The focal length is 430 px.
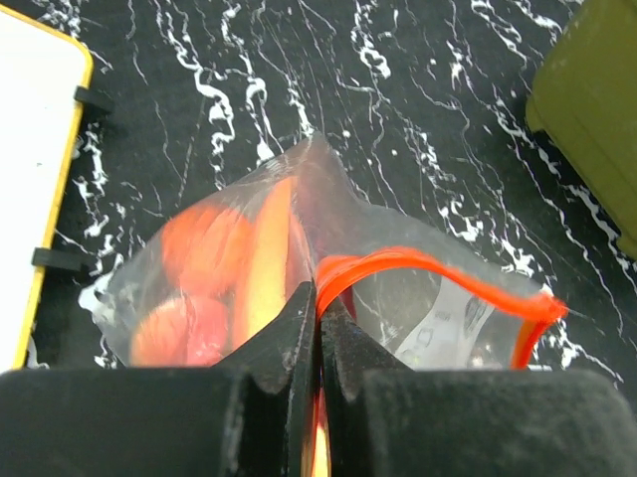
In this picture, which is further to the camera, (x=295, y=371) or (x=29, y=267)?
(x=29, y=267)

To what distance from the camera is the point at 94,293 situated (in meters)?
0.336

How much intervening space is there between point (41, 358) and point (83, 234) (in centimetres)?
10.0

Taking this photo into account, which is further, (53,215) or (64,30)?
(64,30)

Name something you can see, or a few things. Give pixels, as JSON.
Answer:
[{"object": "zip-top bag", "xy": [209, 249]}]

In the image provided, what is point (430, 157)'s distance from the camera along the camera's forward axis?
16.09 inches

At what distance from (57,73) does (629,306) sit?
0.532 metres

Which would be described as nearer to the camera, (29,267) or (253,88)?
(29,267)

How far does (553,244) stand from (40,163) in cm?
43.7

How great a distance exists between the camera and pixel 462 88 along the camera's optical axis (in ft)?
1.454

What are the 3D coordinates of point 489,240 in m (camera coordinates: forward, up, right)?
(0.382, -0.002, 0.153)

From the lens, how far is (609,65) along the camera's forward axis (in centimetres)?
31.7

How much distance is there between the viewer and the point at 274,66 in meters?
0.434

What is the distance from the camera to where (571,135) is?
381 millimetres

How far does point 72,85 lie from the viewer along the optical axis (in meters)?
0.367

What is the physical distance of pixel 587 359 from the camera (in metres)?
0.349

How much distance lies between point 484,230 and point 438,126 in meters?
0.114

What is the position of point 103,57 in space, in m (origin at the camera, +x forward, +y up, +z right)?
(0.420, 0.177, -0.210)
